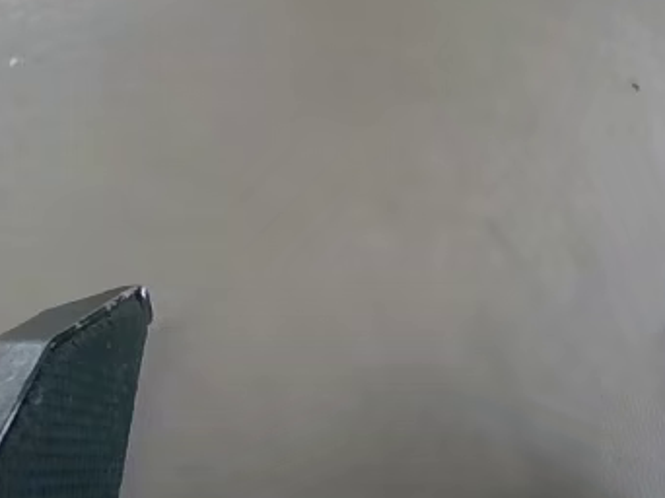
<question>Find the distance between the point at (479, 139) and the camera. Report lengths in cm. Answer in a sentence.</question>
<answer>In camera coordinates, the point at (479, 139) has a depth of 15 cm.</answer>
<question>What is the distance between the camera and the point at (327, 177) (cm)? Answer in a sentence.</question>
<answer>From the viewpoint of this photo, the point at (327, 177) is 14 cm away.</answer>
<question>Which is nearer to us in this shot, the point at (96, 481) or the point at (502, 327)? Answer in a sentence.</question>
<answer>Of the point at (96, 481) and the point at (502, 327), the lower depth value goes to the point at (96, 481).</answer>
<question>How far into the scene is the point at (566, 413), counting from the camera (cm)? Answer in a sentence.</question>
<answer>Relative to the camera, the point at (566, 413) sits at a depth of 11 cm.</answer>
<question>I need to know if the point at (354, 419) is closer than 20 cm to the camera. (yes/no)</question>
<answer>yes</answer>
